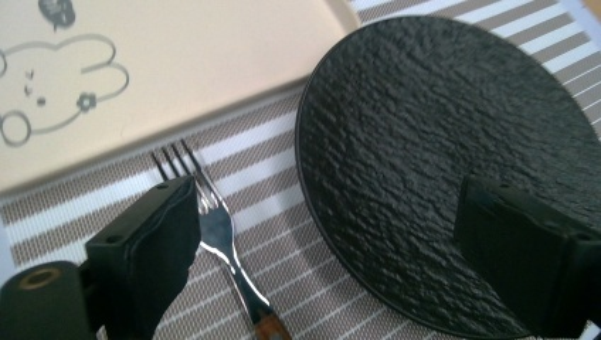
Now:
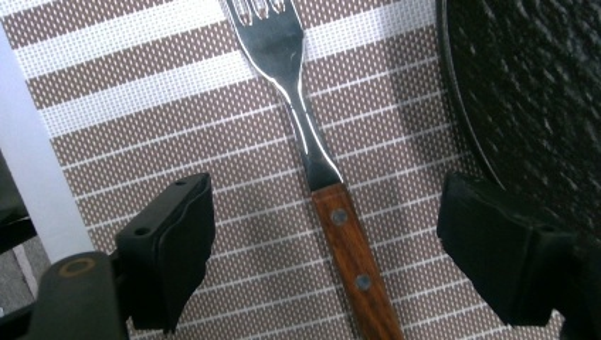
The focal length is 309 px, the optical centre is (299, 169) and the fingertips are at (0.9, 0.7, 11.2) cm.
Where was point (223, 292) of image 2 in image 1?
out of view
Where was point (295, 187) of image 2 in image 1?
[242, 325]
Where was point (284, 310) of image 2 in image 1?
out of view
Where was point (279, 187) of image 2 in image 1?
[230, 328]
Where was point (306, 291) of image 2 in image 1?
out of view
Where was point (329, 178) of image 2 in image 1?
[265, 310]
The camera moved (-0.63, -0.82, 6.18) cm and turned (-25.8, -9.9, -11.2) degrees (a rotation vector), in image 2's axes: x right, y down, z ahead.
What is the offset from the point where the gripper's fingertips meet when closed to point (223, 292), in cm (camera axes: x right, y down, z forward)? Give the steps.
Same point in image 1: out of view, so can't triangulate
Depth by eye: about 13.0 cm
Right of the camera = (x - centre x) * depth / focal length = (223 - 299) * 13.0 / 309 = -3.2 cm
Down from the camera = (y - centre y) * depth / focal length = (292 - 169) * 13.0 / 309 = 5.2 cm
Offset = (right, down, depth) - fingertips = (-3.2, 5.2, 13.0) - (0.9, 0.7, 11.2) = (-4.1, 4.5, 1.8) cm
Between the fingers? no
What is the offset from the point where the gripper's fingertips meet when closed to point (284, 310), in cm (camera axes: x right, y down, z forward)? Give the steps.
Same point in image 1: out of view, so can't triangulate
Depth by eye: about 13.2 cm
Right of the camera = (x - centre x) * depth / focal length = (284 - 299) * 13.2 / 309 = -0.6 cm
Down from the camera = (y - centre y) * depth / focal length = (310 - 169) * 13.2 / 309 = 6.0 cm
Offset = (right, down, depth) - fingertips = (-0.6, 6.0, 13.2) - (0.9, 0.7, 11.2) = (-1.5, 5.3, 2.0) cm
Between the fingers? no
